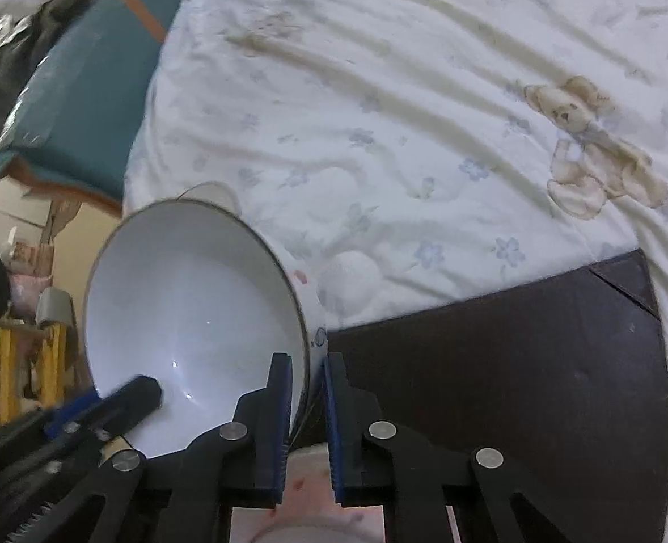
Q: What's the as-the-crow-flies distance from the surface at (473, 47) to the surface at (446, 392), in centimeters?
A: I get 30.2 centimeters.
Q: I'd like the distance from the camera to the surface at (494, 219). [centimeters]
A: I'd estimate 23.2 centimeters.
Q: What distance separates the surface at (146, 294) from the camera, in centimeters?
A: That's 14.0 centimeters.
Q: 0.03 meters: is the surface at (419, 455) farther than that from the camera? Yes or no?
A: yes
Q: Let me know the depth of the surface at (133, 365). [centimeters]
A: It's about 14.0 centimeters away.
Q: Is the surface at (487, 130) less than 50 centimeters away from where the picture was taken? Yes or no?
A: yes
